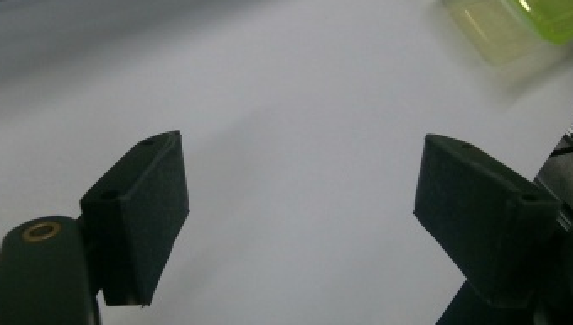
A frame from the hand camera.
How far off is point (570,68) from whoever took this picture? Answer: It's roughly 368mm from the lens.
Find the distance between point (96,81) and the camera. Answer: 184mm.
How far would I have to move to get from point (26,128) to point (96,81) in a straight line? Answer: approx 40mm
